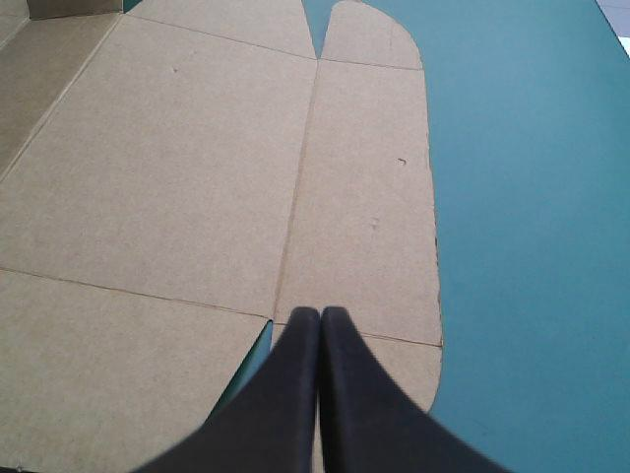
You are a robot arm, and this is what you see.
* **the point at [602, 99] range from camera:** 18.0 in
* **the point at [120, 69] compared to the point at [41, 187], nearer:** the point at [41, 187]
* **the point at [210, 329] distance from lens:** 11.0 in
* **estimated 3D distance, the point at [85, 402] to the point at [208, 91]:** 10.5 in
* **camera depth of the point at [85, 368]:** 10.2 in
* **depth reading for the point at [85, 402]:** 9.8 in
* **the point at [208, 91] depth estimate:** 16.6 in
